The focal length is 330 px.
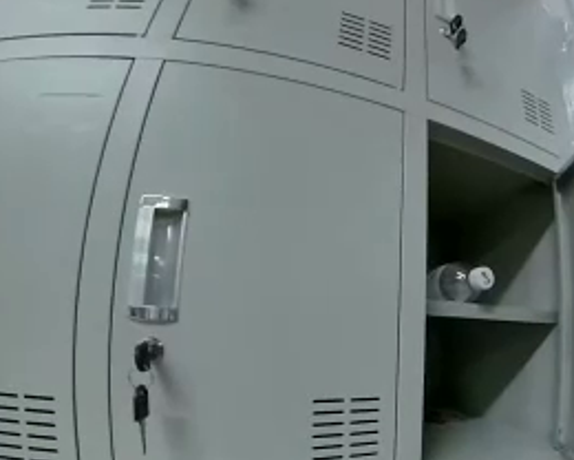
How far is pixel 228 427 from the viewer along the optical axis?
259mm

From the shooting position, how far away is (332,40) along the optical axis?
15.45 inches

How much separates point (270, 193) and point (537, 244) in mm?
458

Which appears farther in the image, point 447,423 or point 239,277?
point 447,423

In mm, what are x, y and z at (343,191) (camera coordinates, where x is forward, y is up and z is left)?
(337, 39, -54)

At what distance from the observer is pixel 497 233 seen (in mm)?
569

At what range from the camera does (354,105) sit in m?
0.369

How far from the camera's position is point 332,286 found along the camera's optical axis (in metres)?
0.307

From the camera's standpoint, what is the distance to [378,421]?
27.4cm

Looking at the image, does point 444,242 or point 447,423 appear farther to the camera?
point 444,242

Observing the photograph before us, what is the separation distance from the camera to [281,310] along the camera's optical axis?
0.295 m

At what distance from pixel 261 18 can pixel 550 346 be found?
2.002 feet

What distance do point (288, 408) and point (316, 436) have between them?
3.9cm

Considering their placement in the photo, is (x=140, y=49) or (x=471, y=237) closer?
(x=140, y=49)

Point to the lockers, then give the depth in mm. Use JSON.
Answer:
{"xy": [266, 279], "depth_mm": 302}

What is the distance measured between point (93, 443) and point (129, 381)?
63 millimetres

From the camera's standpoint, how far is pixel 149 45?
0.355 meters

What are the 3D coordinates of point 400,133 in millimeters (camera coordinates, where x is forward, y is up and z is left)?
(369, 113, -122)
